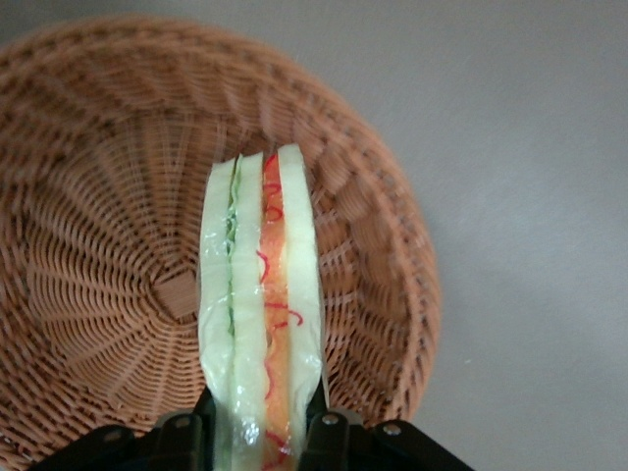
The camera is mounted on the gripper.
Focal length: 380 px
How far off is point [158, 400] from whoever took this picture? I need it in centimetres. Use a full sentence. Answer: The depth at point [158, 400] is 25.0 centimetres.
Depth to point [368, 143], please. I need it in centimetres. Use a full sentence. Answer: The estimated depth of point [368, 143] from the camera is 16.6 centimetres.
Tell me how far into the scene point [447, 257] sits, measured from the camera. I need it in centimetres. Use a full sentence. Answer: From where the picture was taken, point [447, 257] is about 23.3 centimetres away.
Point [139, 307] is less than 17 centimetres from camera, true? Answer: No.
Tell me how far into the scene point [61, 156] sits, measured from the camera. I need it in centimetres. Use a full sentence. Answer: Seen from the camera, point [61, 156] lies at a depth of 21.3 centimetres.
